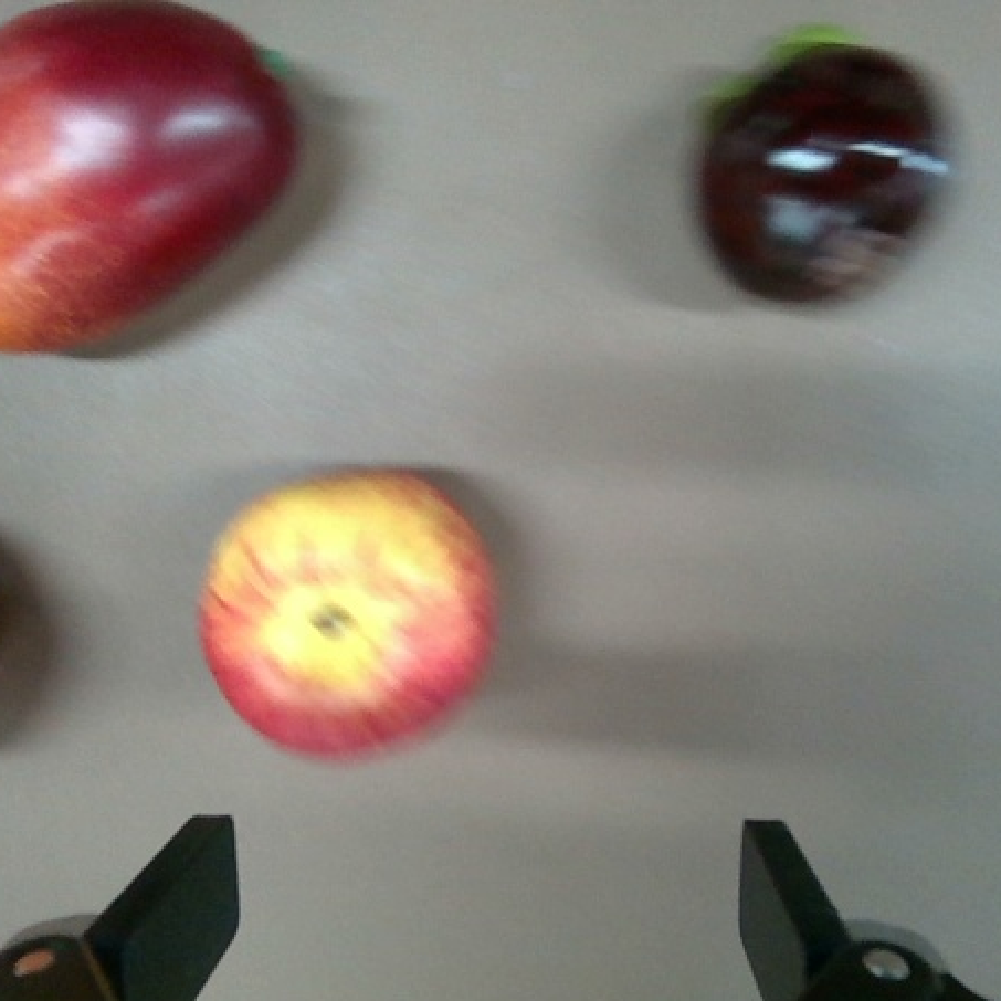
Find the true width of the apple at (352, 613). In meters, please. Answer in JSON. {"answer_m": 0.072}
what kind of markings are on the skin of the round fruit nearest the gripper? red streaks over yellow
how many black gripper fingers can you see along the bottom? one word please two
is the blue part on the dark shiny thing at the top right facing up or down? that part is actually bright green, not blue, and it's at the upper left of the dark thing.
